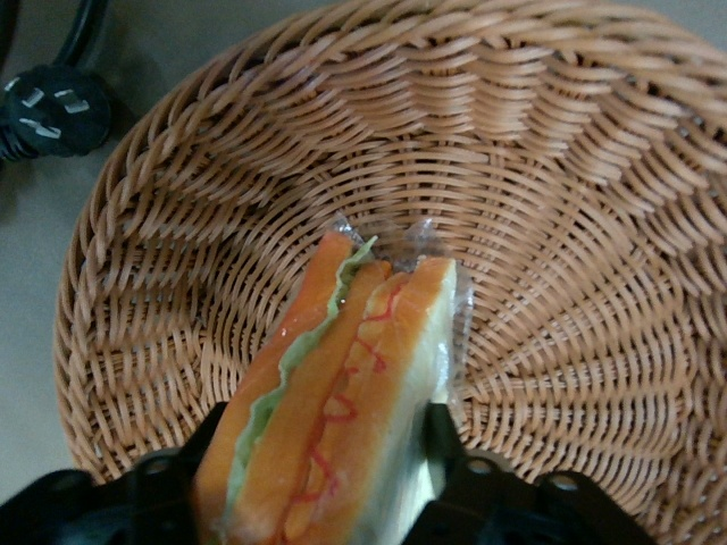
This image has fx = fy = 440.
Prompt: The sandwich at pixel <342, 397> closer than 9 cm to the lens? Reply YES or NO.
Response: NO

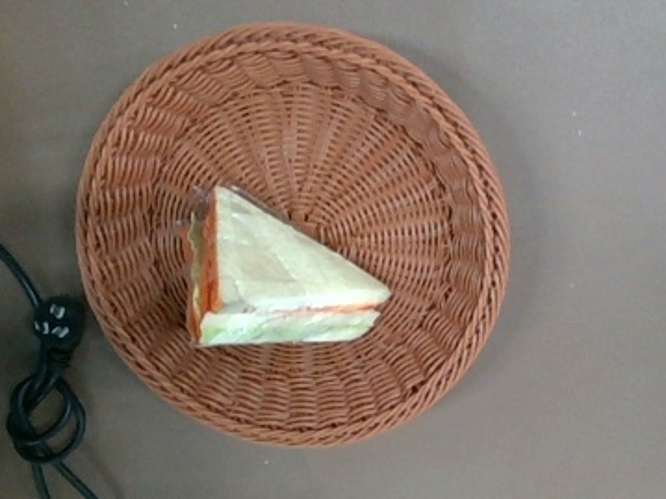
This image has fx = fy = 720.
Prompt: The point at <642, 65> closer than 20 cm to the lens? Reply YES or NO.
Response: NO

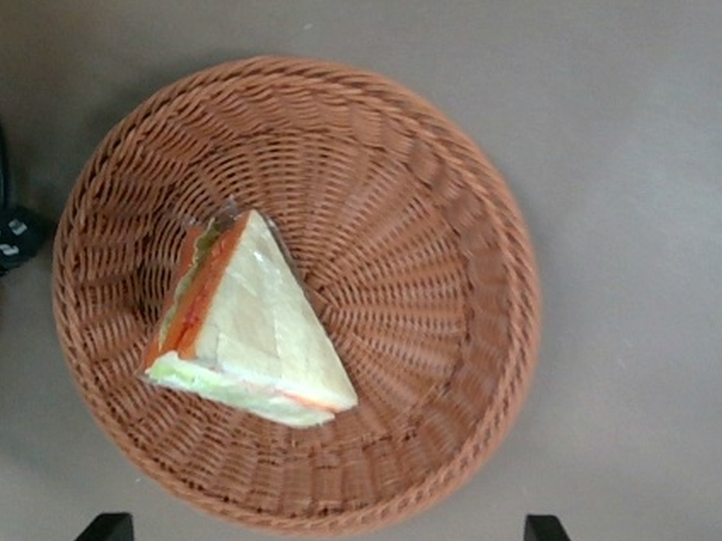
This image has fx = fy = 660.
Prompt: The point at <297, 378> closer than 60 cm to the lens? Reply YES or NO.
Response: YES

